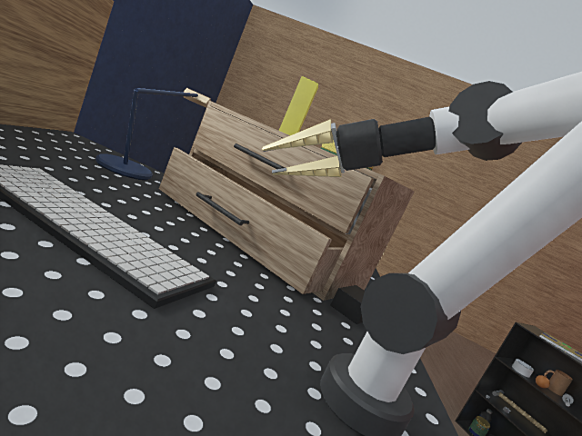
[request] Compute the depth of the spot at pixel (254, 178) in camera coordinates. Tell me briefly.
[reply] Estimated at 32.0in.
[request] Compute the depth of the spot at pixel (290, 123) in camera coordinates. Tell me briefly.
[reply] Estimated at 97.1in.
[request] Compute the depth of the box at pixel (349, 302) in camera coordinates. Tell me briefly.
[reply] Estimated at 26.5in.
[request] Compute the depth of the keyboard at pixel (101, 237) in camera coordinates. Tell me briefly.
[reply] Estimated at 20.6in.
[request] Compute the depth of the spot at pixel (351, 301) in camera coordinates. Tell me briefly.
[reply] Estimated at 26.4in.
